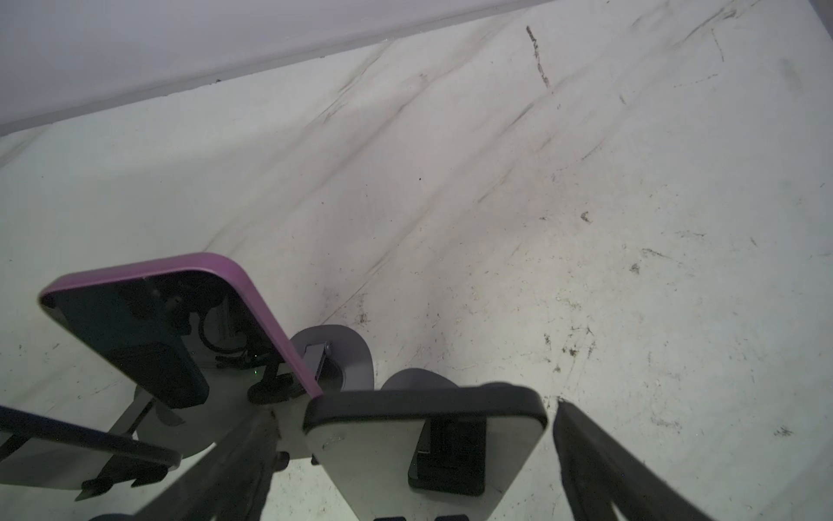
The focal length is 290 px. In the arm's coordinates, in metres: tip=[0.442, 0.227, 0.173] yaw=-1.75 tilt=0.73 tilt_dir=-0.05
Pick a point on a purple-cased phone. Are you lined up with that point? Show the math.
Purple-cased phone: at (209, 263)
Spot straight below the gripper: (408, 418)
Offset right in the picture: about -0.063 m
Offset up in the picture: about 0.045 m
Picture right, in the arm's axes = (cos(yaw), sin(yaw)) = (cos(-1.75), sin(-1.75)) = (-0.178, -0.984)
Picture up, in the arm's axes = (-sin(yaw), cos(yaw)) = (0.984, -0.178)
Move = offset right * picture right + offset up * picture up = -0.063 * (-0.178, -0.984) + 0.045 * (0.984, -0.178) = (0.055, 0.054) m
Goal = tip + move = (0.442, 0.227) + (0.055, 0.054) = (0.497, 0.281) m
Distance to move = sqrt(0.055^2 + 0.054^2) = 0.077 m
Lined up (within 0.02 m)? 0.077 >= 0.02, so no
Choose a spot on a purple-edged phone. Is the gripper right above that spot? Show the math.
Purple-edged phone: at (137, 308)
Spot straight below the gripper: (408, 418)
Offset right in the picture: about -0.094 m
Offset up in the picture: about 0.033 m
Picture right, in the arm's axes = (cos(yaw), sin(yaw)) = (cos(-1.75), sin(-1.75)) = (-0.178, -0.984)
Picture up, in the arm's axes = (-sin(yaw), cos(yaw)) = (0.984, -0.178)
Move = offset right * picture right + offset up * picture up = -0.094 * (-0.178, -0.984) + 0.033 * (0.984, -0.178) = (0.049, 0.087) m
Goal = tip + move = (0.442, 0.227) + (0.049, 0.087) = (0.491, 0.314) m
Distance to move = sqrt(0.049^2 + 0.087^2) = 0.100 m
Lined up (within 0.02 m)? 0.100 >= 0.02, so no
